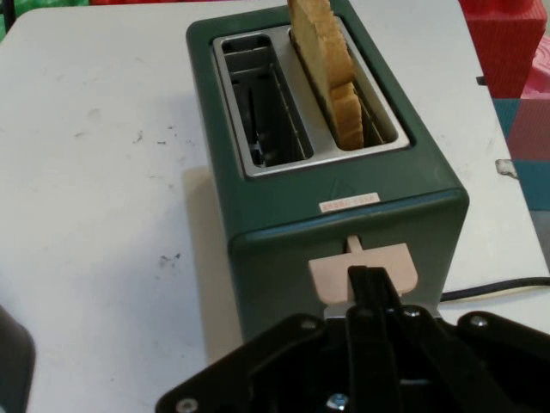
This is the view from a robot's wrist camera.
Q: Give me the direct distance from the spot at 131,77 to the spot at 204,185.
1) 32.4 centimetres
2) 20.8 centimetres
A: 2
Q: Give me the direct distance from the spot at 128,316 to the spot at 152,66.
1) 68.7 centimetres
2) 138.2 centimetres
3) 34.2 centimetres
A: 3
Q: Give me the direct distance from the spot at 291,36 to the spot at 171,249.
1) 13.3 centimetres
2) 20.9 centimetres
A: 2
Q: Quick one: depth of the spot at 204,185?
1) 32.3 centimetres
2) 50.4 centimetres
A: 2
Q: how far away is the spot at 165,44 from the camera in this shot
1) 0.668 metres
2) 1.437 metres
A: 1
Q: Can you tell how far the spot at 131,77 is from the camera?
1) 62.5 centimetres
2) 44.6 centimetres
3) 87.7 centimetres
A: 1
